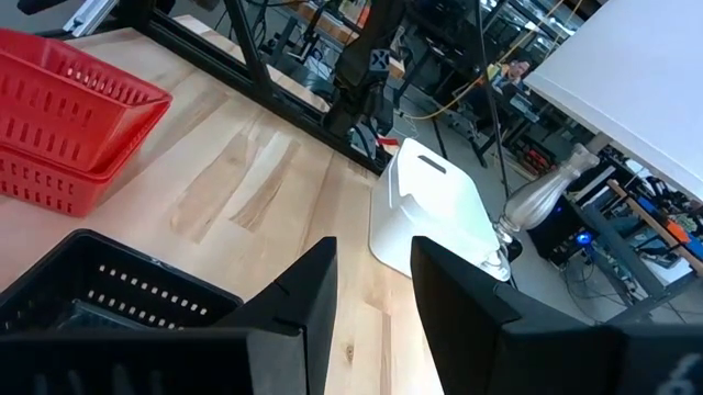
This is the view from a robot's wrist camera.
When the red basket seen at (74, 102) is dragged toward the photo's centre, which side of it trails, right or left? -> left
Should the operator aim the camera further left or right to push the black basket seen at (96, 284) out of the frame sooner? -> right
